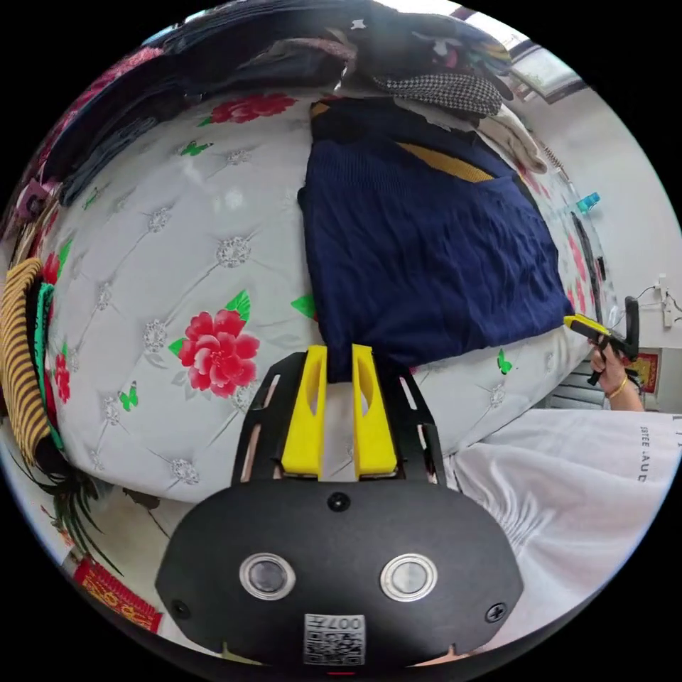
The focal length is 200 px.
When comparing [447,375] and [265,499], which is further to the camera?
[447,375]

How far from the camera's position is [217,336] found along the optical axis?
0.17m

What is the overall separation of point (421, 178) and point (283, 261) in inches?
8.28

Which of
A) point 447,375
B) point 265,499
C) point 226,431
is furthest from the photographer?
point 447,375

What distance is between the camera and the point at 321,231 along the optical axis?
0.18 meters

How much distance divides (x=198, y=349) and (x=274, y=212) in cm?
16.2

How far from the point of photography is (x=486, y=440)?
23.1 cm

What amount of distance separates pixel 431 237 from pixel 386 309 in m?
0.11

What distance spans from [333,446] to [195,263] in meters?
0.24

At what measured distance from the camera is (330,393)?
0.610 ft

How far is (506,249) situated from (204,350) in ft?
1.39

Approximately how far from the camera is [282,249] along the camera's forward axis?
0.18 metres

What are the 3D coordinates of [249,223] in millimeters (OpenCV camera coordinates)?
(-100, -129, 175)

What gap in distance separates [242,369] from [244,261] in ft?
0.35

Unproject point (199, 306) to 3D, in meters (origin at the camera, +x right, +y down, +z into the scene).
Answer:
(-0.143, -0.039, 0.167)

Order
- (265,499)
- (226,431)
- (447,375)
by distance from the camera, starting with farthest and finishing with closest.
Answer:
(447,375) > (226,431) > (265,499)

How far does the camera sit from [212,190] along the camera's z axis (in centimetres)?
16.4

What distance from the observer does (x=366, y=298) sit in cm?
18.8

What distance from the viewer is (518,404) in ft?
0.79

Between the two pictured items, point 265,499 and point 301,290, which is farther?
point 301,290

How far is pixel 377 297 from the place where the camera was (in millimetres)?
191

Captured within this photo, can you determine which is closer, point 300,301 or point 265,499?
point 265,499

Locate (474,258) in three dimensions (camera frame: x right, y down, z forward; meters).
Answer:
(0.169, -0.113, 0.212)
